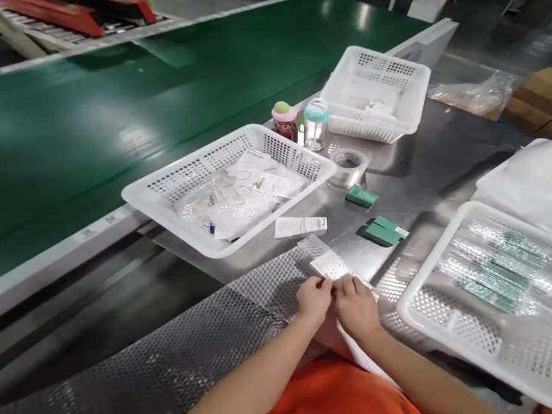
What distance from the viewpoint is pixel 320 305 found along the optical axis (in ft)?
1.323

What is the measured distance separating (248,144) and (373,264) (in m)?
0.559

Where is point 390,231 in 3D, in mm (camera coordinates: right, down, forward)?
(291, 82, 554)

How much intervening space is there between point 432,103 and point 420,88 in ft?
0.731

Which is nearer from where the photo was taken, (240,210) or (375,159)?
(240,210)

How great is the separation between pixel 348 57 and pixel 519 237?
883mm

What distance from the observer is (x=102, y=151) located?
0.792 m

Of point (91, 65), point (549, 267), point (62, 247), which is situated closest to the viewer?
point (549, 267)

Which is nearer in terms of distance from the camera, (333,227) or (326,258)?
(326,258)

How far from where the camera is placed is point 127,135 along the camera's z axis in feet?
2.656

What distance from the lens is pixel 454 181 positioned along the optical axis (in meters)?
0.667

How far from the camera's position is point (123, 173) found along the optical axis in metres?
0.756

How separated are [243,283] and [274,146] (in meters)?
0.487

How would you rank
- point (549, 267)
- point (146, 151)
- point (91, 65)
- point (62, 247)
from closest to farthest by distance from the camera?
point (549, 267), point (62, 247), point (146, 151), point (91, 65)

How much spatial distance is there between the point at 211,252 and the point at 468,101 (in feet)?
5.671

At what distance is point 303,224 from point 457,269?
374 millimetres

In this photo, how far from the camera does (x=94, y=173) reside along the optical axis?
762mm

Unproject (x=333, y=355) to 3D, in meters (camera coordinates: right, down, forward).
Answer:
(0.134, 0.445, 0.528)

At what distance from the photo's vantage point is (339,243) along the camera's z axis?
612 mm

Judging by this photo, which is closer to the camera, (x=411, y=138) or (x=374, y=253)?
(x=374, y=253)

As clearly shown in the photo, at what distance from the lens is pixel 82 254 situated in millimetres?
631

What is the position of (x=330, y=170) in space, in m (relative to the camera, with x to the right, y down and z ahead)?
(0.141, -0.121, 0.579)

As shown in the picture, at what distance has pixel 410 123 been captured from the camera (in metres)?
0.630
